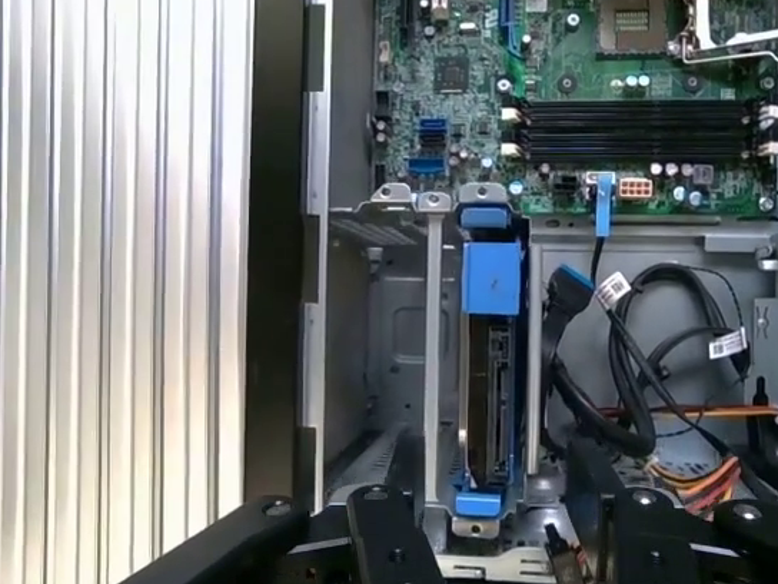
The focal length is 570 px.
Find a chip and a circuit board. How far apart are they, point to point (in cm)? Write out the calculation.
Chip: at (451, 70), depth ≈ 35.1 cm
Circuit board: at (588, 27), depth ≈ 34.4 cm
Difference across the image ≈ 8.7 cm
Depth difference = 35.1 - 34.4 = 0.7 cm
Straight-line distance = √(difference across the image² + depth difference²) = √(8.7² + 0.7²) = 8.7 cm
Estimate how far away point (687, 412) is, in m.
0.294
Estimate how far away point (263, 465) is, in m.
0.200
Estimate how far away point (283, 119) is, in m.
0.199
